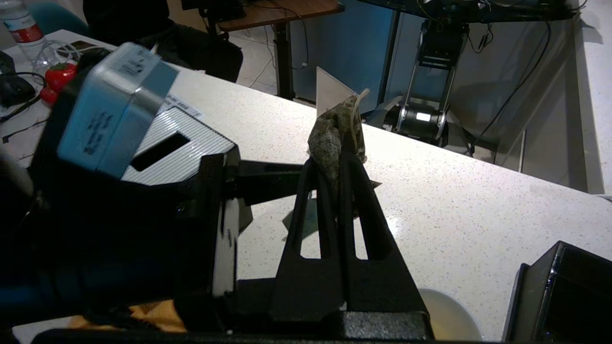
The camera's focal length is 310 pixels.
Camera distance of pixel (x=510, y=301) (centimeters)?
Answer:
Depth: 38.0 cm.
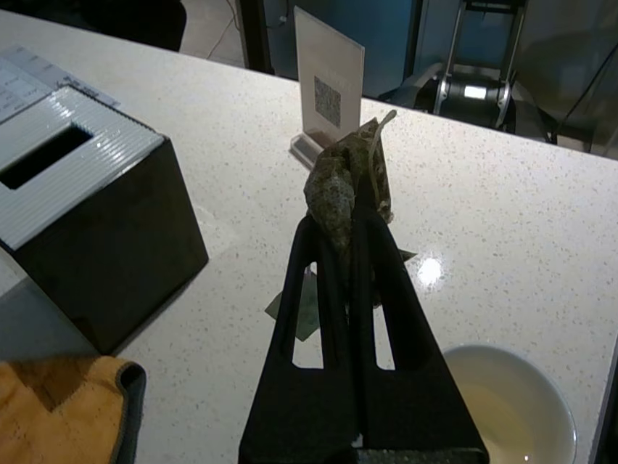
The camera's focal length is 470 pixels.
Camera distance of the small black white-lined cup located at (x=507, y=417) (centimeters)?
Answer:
Depth: 30.6 cm.
